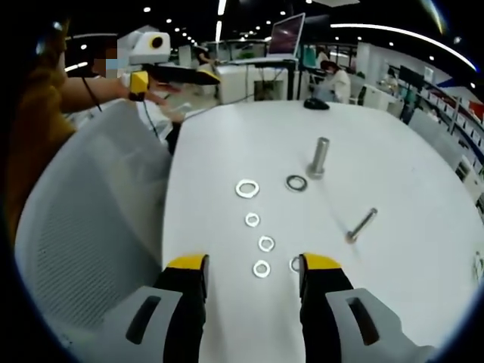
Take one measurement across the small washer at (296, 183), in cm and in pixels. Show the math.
Physical size ≈ 3.4 cm
Edge pixels: (285, 181), (307, 185)
Apparent size = √((307 - 285)² + (185 - 181)²) = 22 px
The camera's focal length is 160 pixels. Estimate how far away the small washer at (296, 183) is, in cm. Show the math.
Distance = focal length × physical size / apparent size = 160 × 3.4 / 22 = 24.7 cm
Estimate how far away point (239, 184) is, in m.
0.240
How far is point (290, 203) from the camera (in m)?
0.212
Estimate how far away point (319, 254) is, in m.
0.158
